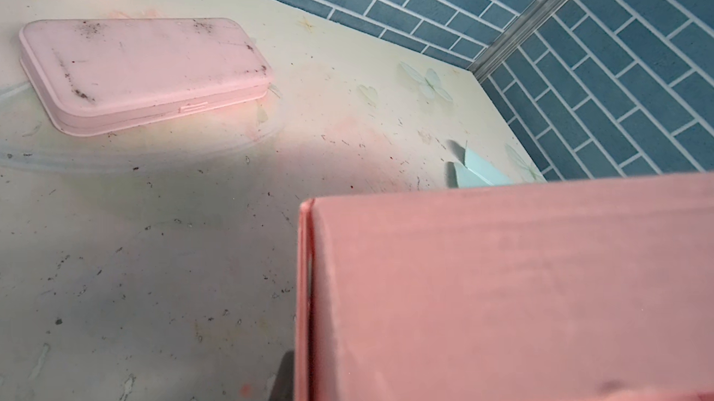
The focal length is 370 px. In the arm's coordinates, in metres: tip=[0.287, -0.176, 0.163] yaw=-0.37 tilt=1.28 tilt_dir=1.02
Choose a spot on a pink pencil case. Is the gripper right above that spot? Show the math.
Pink pencil case: pixel (114, 74)
Where the gripper would land: (306, 367)
Error right in the image ≈ -0.095 m
Error up in the image ≈ 0.209 m
Image right, in the arm's axes = (cos(yaw), sin(yaw)) = (cos(-0.37), sin(-0.37)) = (0.932, -0.362)
Image up, in the arm's axes = (-sin(yaw), cos(yaw)) = (0.362, 0.932)
Move = error right * image right + error up * image up = -0.095 * (0.932, -0.362) + 0.209 * (0.362, 0.932) = (-0.013, 0.229) m
New position = tip + move = (0.287, -0.176) + (-0.013, 0.229) = (0.274, 0.053) m
Length of the move = sqrt((-0.013)^2 + 0.229^2) = 0.229 m
Lined up (within 0.02 m)? 0.229 >= 0.02, so no
